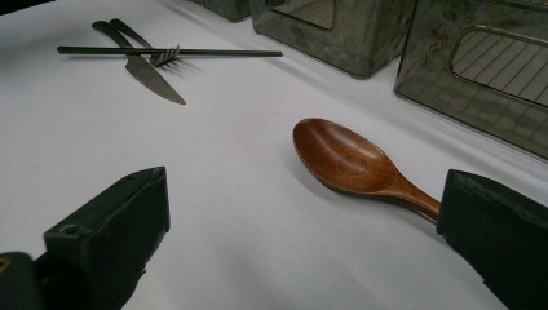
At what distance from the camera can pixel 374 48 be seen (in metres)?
0.214

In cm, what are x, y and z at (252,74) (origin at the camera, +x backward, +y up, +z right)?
(-24.9, 7.1, -1.9)

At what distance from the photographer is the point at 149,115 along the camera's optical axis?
226mm

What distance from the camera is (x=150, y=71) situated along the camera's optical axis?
267 millimetres

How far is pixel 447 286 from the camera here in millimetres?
121

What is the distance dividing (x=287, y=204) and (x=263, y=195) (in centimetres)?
1.6

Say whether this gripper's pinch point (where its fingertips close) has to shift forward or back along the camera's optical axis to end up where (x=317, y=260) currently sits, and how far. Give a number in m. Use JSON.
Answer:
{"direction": "forward", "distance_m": 0.023}

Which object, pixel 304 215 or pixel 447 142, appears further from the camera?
pixel 447 142

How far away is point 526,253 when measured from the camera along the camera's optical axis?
0.200 ft

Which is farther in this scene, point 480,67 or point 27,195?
point 480,67

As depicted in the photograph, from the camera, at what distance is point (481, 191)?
0.069m

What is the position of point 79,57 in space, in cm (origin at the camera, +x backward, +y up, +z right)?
(-30.5, 10.7, -21.3)

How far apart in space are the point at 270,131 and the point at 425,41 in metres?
0.115

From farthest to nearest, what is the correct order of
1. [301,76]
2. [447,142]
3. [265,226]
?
[301,76]
[447,142]
[265,226]

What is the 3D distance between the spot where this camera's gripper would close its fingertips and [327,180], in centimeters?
5.0

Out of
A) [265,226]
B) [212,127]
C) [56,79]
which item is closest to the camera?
[265,226]

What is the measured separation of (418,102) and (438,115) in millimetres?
17

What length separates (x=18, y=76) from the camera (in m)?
0.288

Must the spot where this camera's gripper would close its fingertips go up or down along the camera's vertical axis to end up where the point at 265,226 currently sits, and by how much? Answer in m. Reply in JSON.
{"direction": "down", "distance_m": 0.032}

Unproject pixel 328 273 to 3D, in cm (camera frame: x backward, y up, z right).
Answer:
(-13.1, -5.5, 2.6)

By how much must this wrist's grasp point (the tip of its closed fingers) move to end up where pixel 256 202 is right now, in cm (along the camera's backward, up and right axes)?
(-4.8, -2.0, -1.9)

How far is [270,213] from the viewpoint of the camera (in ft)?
0.509

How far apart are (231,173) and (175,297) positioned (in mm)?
74

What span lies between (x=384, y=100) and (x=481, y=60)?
101 millimetres

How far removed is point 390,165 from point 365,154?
0.015 meters

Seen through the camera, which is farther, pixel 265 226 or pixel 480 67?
pixel 480 67

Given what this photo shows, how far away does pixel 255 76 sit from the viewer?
0.809ft
